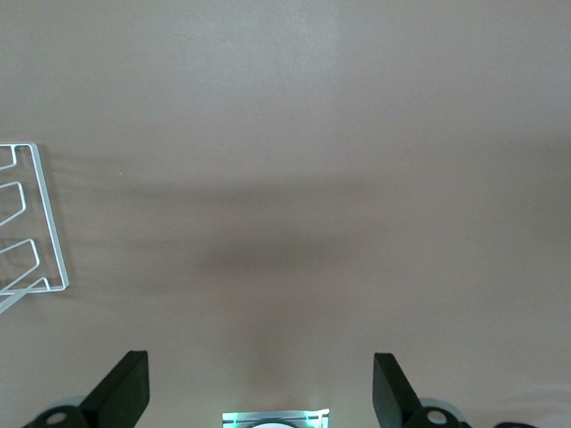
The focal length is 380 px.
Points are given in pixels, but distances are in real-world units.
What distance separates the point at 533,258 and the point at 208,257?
539 mm

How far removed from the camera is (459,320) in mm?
661

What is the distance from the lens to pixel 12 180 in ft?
1.812

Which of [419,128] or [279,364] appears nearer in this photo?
[419,128]

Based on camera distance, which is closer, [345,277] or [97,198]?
[97,198]

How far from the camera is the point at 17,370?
25.49 inches

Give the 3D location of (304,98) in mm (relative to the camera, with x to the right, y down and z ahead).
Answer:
(27, -164, 541)

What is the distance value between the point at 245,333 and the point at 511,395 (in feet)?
1.714

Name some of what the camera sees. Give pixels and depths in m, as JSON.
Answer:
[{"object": "rack", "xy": [52, 221], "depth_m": 0.573}]

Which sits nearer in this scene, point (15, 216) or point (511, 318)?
point (15, 216)

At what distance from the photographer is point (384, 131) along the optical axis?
55.9cm

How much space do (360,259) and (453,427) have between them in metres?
0.525

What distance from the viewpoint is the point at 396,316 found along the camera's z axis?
0.652 meters

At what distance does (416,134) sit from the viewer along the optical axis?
1.849 feet

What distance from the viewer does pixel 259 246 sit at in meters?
0.603

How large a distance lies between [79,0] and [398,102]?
45.0 cm

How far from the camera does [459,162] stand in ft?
1.899

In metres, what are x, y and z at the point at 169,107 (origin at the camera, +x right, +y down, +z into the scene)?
(-0.163, -0.150, 0.535)
